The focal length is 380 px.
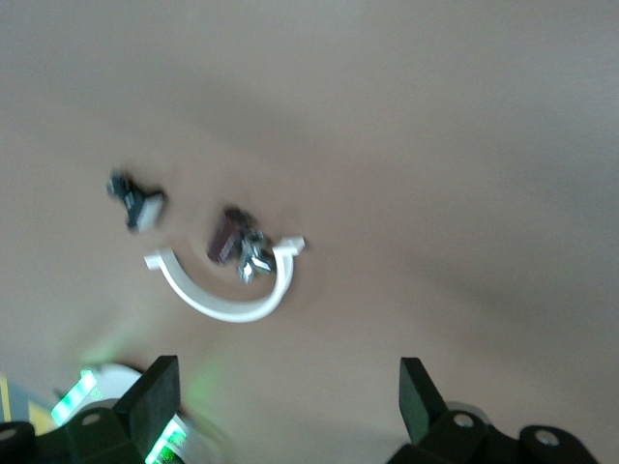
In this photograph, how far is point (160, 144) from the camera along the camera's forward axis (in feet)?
1.284

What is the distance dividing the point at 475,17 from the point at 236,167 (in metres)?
0.241

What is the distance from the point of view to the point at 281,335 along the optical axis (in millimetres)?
464

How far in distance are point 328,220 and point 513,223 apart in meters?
0.167

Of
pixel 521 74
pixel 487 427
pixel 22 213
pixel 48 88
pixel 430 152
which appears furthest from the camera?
pixel 22 213

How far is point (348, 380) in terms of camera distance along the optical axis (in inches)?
18.35

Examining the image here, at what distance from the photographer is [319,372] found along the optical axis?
47.4 cm

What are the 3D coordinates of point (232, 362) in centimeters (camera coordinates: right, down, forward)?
(-11.0, 17.4, 51.4)

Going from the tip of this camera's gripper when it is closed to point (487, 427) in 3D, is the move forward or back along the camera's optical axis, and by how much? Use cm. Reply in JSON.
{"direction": "back", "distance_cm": 5.8}

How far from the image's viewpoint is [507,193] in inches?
12.48

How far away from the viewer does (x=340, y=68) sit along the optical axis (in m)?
0.310

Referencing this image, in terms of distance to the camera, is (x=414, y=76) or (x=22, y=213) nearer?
(x=414, y=76)

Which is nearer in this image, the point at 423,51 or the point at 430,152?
the point at 423,51

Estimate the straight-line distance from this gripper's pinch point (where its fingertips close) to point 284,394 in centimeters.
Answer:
38.2

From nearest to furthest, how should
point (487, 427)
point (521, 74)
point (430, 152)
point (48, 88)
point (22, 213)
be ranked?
point (487, 427) → point (521, 74) → point (430, 152) → point (48, 88) → point (22, 213)

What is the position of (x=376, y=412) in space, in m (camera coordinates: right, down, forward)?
(0.082, 0.226, 0.478)

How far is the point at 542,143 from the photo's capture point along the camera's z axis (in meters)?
0.293

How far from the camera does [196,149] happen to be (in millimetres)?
382

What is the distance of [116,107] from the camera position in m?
0.386

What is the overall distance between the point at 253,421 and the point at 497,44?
55.6 cm

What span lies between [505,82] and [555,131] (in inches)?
2.17

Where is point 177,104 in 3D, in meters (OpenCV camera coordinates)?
(-0.132, -0.129, 0.366)

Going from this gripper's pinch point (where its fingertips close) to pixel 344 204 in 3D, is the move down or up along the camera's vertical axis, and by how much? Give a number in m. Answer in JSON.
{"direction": "up", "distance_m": 0.093}

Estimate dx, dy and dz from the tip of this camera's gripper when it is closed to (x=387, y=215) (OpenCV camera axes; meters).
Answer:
(0.081, -0.082, 0.192)

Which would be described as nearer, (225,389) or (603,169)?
(603,169)

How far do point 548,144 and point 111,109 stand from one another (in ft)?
1.351

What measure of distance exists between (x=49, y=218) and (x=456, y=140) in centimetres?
50.0
